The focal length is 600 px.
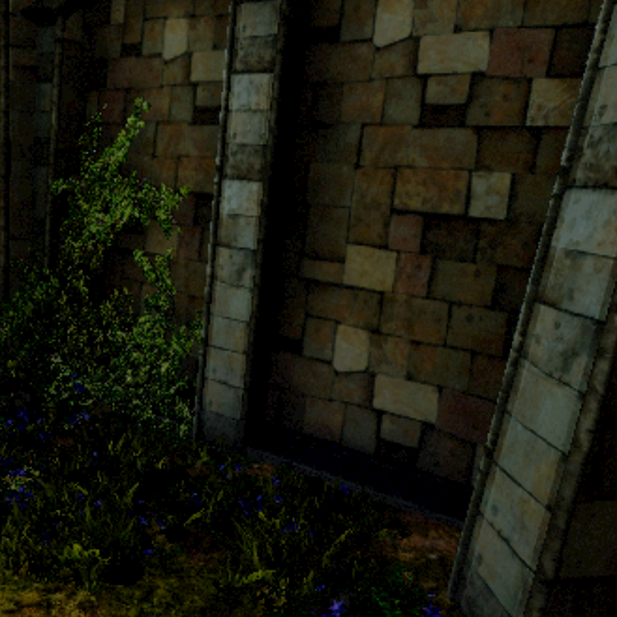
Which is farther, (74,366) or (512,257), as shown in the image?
(74,366)

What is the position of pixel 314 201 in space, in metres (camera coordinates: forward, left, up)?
(6.73, -0.07, 1.21)

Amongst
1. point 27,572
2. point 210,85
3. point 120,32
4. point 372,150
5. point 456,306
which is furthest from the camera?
point 120,32

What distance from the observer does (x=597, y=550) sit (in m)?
3.82

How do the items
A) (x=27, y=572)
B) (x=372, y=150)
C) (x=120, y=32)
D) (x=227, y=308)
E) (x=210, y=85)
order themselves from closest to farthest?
(x=27, y=572)
(x=372, y=150)
(x=227, y=308)
(x=210, y=85)
(x=120, y=32)

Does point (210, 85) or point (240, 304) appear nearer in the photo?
point (240, 304)

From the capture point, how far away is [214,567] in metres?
4.82

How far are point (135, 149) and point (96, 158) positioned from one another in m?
0.80

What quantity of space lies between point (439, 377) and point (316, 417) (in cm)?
156

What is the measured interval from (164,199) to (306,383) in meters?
3.15

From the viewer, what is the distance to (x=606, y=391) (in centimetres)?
343

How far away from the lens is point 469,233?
230 inches

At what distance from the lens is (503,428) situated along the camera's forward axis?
4.30 m

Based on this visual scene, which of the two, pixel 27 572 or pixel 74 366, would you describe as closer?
pixel 27 572

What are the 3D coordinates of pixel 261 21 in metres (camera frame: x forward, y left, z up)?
(6.32, 0.50, 3.06)

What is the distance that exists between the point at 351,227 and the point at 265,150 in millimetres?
1239

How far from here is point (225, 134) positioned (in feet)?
21.9

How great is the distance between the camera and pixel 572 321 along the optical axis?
375 cm

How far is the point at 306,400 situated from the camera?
6896 mm

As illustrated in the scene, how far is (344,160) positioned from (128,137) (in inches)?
131

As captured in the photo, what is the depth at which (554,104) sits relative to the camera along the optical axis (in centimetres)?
538

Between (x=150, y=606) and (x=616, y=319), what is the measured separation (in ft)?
12.0

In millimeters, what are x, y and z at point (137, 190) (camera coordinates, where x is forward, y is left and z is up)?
(8162, 2322, 1626)
